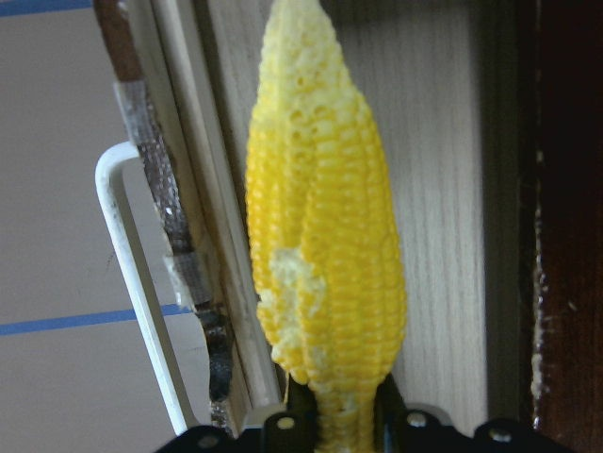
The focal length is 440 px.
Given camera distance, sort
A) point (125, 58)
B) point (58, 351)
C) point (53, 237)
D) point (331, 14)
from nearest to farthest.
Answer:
point (125, 58)
point (331, 14)
point (53, 237)
point (58, 351)

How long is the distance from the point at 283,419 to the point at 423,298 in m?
0.153

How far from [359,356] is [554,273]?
7.8cm

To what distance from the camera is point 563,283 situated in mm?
151

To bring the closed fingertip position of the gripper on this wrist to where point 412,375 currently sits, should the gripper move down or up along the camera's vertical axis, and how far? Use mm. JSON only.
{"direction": "down", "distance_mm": 31}

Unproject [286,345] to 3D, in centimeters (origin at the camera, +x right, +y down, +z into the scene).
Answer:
(-0.5, 3.4, 12.6)

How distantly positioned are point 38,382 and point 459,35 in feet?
1.374

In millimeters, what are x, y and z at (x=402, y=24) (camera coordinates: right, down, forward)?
(47, -96, 206)

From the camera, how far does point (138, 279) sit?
20.4 centimetres

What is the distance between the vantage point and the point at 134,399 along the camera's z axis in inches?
15.43

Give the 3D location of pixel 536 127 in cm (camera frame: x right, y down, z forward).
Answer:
(7.3, -3.1, 13.6)

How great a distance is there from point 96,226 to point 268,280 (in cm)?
26.8

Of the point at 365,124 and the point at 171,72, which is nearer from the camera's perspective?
the point at 365,124

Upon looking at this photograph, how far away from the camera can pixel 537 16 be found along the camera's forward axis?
127 mm

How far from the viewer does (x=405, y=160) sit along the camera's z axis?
22.6cm

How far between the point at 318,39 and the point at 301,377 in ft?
0.305

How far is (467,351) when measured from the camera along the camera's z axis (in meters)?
0.261

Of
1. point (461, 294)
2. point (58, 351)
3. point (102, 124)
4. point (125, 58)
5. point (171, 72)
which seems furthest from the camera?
point (58, 351)

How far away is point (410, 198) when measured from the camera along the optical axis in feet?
0.761

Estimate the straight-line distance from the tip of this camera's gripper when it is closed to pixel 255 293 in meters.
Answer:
0.064

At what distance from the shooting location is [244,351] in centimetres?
20.8

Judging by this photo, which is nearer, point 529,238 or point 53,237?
point 529,238

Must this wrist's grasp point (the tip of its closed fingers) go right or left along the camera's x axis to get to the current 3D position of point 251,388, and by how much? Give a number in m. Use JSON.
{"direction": "left", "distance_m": 0.038}

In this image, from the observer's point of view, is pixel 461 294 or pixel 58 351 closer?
pixel 461 294

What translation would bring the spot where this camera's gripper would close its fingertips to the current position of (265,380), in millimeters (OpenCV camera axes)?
(-32, 19, 58)

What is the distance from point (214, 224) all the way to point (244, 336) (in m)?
0.057

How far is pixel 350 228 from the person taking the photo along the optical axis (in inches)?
4.59
